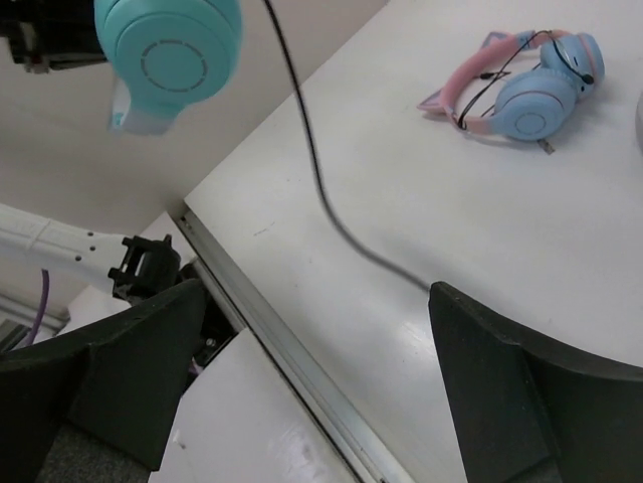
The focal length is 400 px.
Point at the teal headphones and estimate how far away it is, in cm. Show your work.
Position in the image: (171, 49)
Edge pixels: (113, 65), (235, 65)
Apparent size = 235 − 113 = 122 px
Real size ≈ 6.2 cm
Distance from the camera = focal length × real size ÷ apparent size = 400 × 6.2 ÷ 122 = 20.3 cm
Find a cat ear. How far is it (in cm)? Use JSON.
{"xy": [429, 105], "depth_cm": 58.9}
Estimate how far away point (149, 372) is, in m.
0.10
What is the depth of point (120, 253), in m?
0.49
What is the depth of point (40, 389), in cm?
6.6
